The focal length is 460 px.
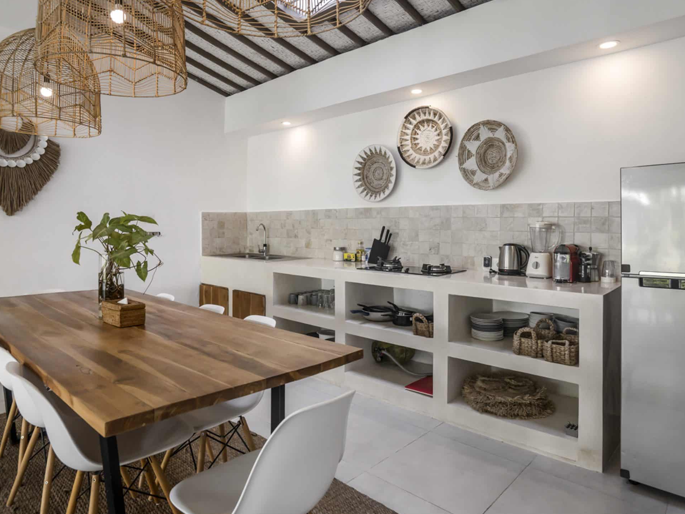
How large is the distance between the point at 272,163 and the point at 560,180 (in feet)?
10.3

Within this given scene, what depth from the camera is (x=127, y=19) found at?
1.62 meters

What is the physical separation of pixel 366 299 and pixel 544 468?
180 centimetres

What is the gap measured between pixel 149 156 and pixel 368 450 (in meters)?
3.64

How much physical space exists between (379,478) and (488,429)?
2.69ft

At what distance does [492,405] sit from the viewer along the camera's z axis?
9.01 feet

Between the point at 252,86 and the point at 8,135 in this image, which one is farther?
the point at 252,86

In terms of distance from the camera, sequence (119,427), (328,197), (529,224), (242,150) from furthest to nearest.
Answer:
(242,150), (328,197), (529,224), (119,427)

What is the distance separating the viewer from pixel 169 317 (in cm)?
238

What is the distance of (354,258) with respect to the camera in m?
4.16

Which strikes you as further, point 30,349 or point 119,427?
point 30,349

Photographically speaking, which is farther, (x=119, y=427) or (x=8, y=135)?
(x=8, y=135)

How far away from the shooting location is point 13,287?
395 cm

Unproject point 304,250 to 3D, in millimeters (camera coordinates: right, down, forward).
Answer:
(-387, -70, 4752)

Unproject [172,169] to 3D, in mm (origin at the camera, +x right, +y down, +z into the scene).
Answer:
(-1791, -928, 4870)

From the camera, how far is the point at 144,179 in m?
4.66

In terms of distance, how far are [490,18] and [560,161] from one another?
1051mm

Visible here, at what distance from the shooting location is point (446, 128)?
3521 millimetres

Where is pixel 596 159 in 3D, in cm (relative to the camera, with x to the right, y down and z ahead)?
(164, -63, 287)

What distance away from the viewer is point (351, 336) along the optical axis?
3550mm

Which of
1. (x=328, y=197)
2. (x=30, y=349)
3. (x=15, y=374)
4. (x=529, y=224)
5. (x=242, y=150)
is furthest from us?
(x=242, y=150)

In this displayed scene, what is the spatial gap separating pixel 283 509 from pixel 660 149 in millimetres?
2787

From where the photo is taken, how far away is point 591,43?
2.60m
